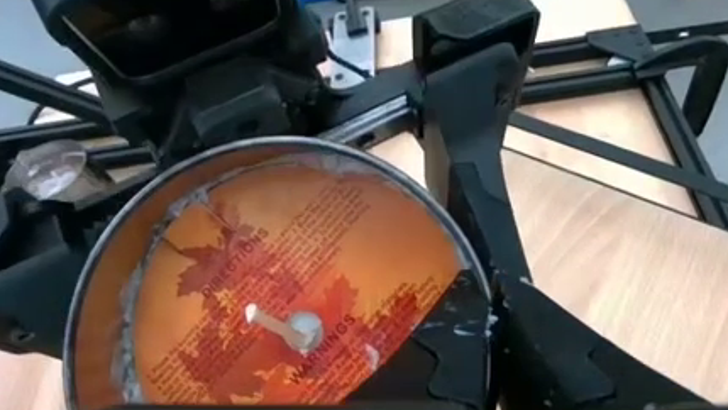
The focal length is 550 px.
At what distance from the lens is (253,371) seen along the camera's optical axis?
0.442 feet

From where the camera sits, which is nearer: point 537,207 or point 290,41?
point 290,41

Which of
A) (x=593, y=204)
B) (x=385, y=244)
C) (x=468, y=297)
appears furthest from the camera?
(x=593, y=204)

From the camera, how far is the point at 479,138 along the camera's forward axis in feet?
0.556

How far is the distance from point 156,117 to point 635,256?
10.11 inches

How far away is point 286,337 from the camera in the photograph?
0.134m

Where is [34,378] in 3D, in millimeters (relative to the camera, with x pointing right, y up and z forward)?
(-296, -157, 537)

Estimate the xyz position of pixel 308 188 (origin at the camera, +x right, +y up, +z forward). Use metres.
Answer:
(-0.013, 0.004, 0.133)

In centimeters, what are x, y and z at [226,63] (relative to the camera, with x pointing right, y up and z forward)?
(-3.5, 3.6, 14.7)

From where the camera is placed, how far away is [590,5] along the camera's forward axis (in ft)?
2.167

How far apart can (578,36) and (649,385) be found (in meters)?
0.648

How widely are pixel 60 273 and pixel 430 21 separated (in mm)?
117

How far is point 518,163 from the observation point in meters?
0.358

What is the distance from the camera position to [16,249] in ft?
0.488

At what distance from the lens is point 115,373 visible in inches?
5.43

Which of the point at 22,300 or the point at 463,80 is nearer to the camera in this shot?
the point at 22,300

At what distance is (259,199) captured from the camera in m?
0.136

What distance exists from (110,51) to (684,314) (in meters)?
0.277

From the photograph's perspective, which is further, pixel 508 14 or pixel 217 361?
pixel 508 14

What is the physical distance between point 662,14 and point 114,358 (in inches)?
84.24

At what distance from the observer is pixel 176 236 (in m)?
0.138

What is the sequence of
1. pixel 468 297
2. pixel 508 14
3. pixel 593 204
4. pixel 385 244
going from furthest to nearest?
pixel 593 204 > pixel 508 14 > pixel 385 244 > pixel 468 297
